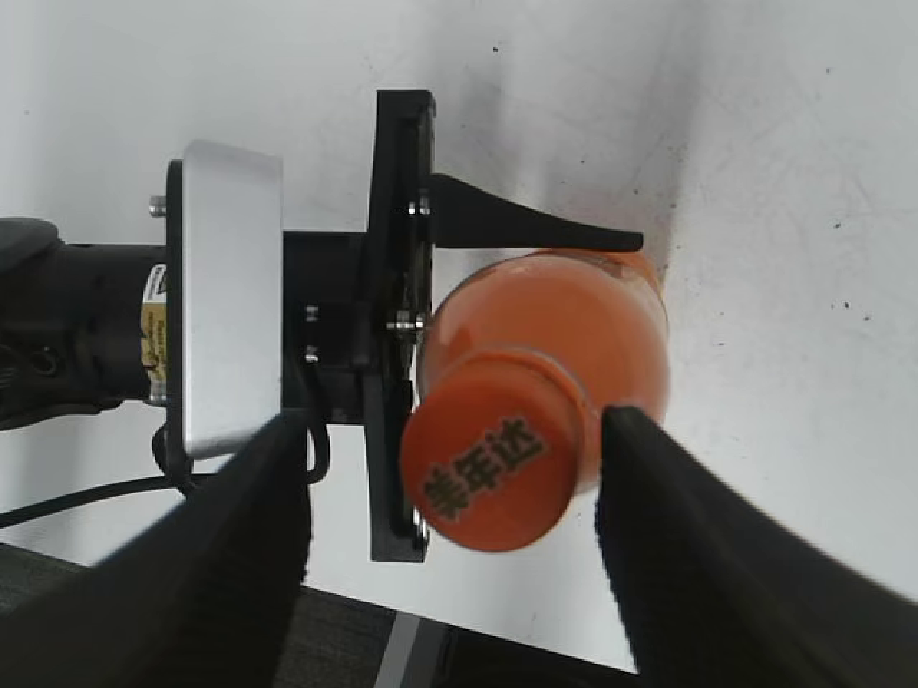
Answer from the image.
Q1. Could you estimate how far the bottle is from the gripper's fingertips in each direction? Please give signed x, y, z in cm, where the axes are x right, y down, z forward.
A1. (2.0, -2.1, 2.8)

